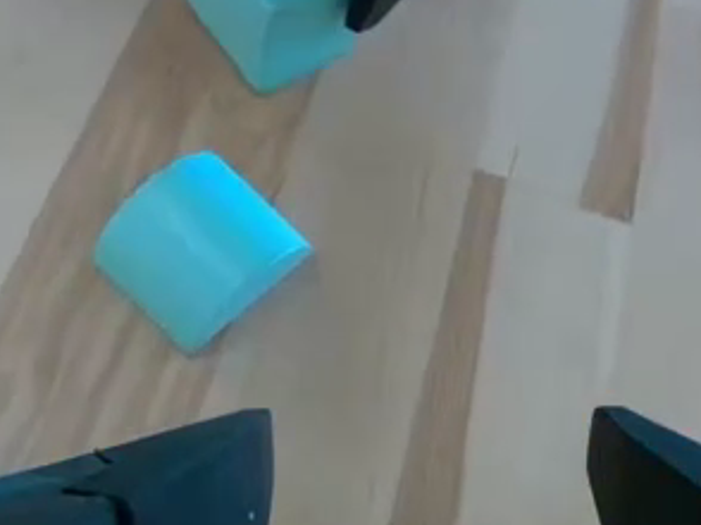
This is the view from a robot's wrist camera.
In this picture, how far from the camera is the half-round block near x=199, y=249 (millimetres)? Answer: The depth is 157 mm.
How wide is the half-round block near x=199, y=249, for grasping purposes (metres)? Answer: roughly 0.035 m
